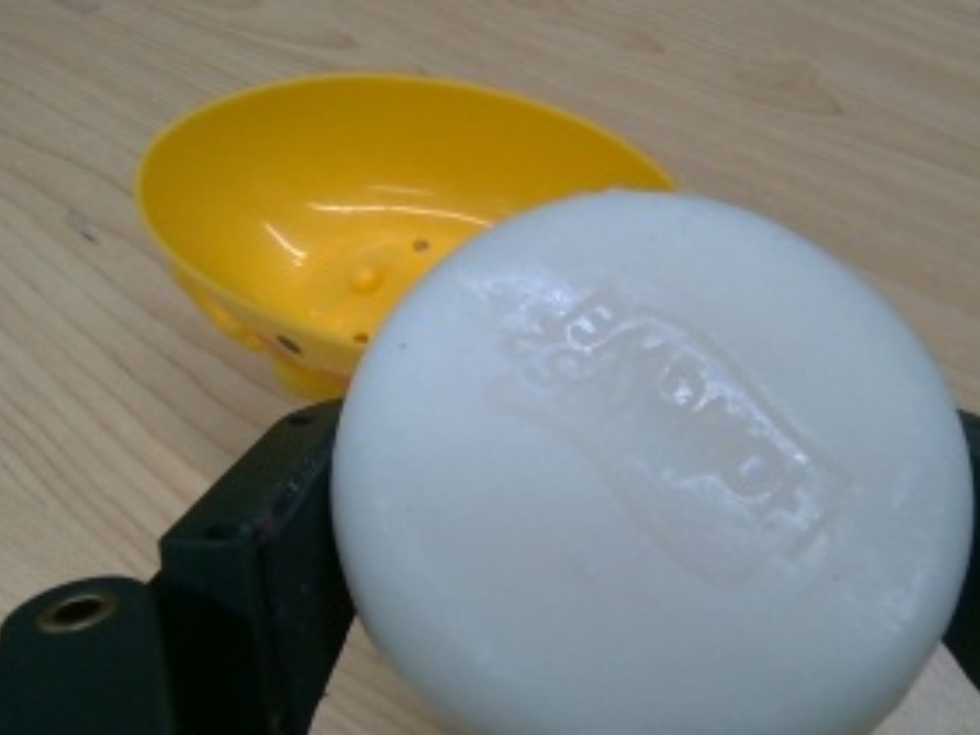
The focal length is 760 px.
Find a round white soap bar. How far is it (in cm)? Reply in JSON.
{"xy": [652, 456], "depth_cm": 6.9}
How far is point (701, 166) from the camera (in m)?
0.24
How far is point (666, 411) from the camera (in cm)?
7.0
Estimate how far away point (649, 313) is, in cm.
7.4
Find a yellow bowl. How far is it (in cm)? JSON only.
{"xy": [327, 180], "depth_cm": 18.9}
